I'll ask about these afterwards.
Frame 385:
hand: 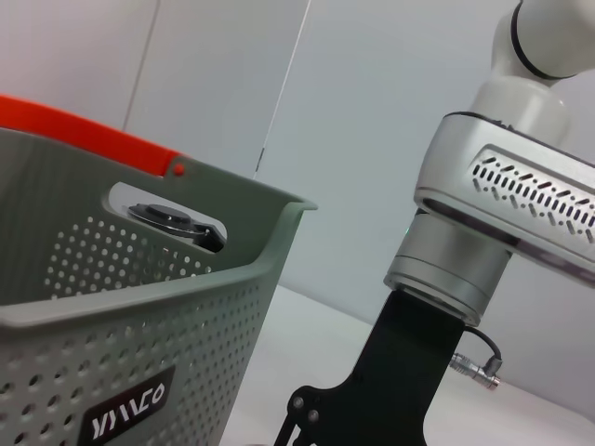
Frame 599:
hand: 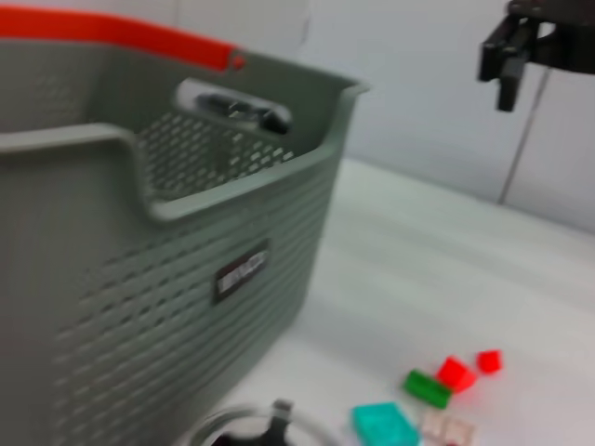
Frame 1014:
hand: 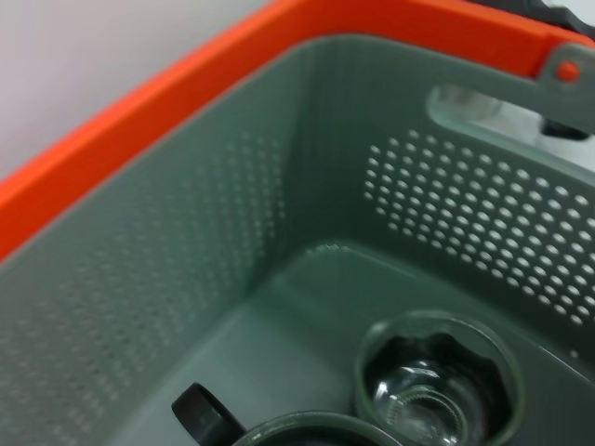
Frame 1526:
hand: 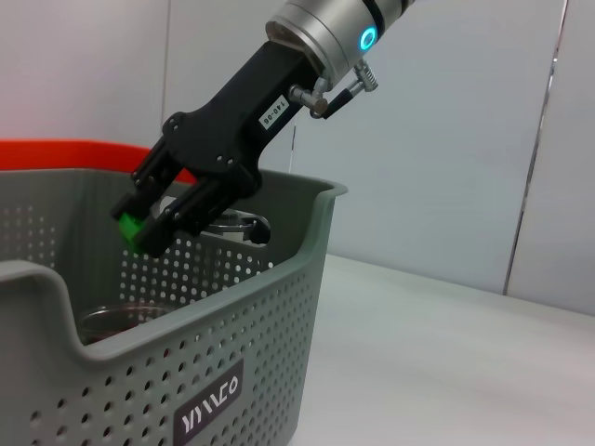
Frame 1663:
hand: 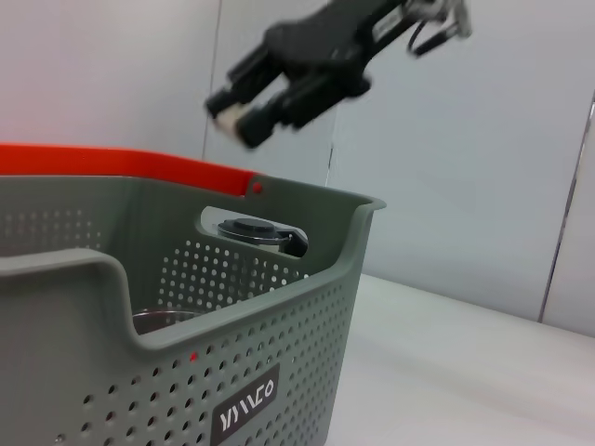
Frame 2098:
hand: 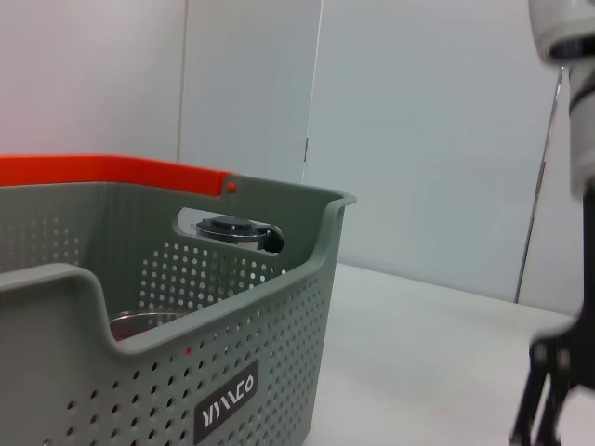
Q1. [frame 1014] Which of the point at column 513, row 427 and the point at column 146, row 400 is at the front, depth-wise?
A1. the point at column 513, row 427

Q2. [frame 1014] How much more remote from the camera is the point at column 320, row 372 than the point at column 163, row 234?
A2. about 7.9 cm

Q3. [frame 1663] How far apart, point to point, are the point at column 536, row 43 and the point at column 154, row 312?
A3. about 68.5 cm

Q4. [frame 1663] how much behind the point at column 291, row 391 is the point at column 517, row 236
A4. about 52.8 cm

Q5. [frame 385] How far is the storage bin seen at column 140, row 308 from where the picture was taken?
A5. about 20.3 cm

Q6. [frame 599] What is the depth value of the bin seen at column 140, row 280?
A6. about 22.4 cm

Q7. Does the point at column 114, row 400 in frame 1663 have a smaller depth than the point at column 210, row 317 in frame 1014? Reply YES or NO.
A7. YES

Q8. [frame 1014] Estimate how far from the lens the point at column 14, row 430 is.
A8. about 25.4 cm

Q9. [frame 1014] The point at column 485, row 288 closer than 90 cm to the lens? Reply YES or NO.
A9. YES

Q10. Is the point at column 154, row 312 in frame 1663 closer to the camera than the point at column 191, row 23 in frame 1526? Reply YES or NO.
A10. YES

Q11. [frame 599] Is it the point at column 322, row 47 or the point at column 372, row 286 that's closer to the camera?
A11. the point at column 372, row 286

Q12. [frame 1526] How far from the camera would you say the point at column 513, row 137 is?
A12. about 82.5 cm

